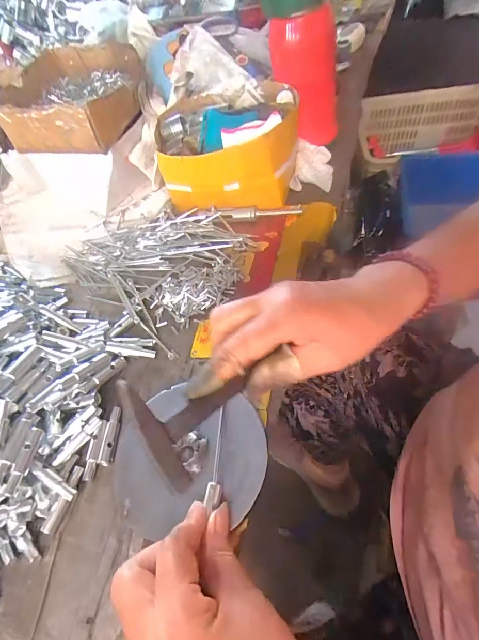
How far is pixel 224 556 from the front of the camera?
22.2 cm

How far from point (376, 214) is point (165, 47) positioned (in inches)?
24.01

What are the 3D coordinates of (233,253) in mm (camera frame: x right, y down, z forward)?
(-7, -81, 423)

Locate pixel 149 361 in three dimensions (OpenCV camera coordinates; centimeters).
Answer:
(-9.1, 4.2, 35.7)

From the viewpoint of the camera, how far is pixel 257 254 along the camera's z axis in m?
0.412

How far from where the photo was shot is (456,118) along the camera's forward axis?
1.142 m

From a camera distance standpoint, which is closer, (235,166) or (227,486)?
(227,486)

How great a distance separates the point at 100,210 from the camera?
543 millimetres

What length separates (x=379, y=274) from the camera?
10.74 inches

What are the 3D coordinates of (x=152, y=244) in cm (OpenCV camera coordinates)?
(-11.4, -9.8, 45.7)

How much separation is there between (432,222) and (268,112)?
2.320 ft

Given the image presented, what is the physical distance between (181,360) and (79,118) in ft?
1.032

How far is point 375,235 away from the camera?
0.921m

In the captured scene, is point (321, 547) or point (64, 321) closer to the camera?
point (64, 321)

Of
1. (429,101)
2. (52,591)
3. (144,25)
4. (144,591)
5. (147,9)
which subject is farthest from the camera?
(429,101)

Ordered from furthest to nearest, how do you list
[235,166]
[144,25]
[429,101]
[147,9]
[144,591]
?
[429,101] → [147,9] → [144,25] → [235,166] → [144,591]

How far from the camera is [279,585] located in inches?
27.23

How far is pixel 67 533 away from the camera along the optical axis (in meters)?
0.279

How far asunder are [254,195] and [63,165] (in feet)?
0.990

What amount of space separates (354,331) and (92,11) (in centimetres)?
74.7

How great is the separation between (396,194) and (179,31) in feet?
2.034

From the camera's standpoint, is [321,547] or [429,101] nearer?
[321,547]

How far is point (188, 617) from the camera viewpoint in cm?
17.4
